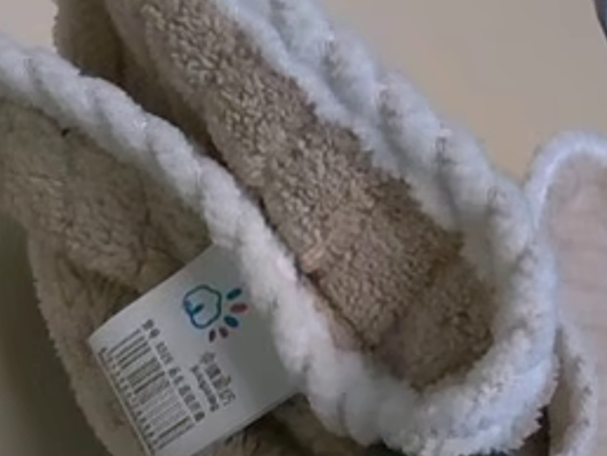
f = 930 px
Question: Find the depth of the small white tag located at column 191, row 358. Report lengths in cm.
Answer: It's 13.3 centimetres away.

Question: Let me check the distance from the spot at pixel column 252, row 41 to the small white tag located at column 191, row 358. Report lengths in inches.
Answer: About 1.7 inches.

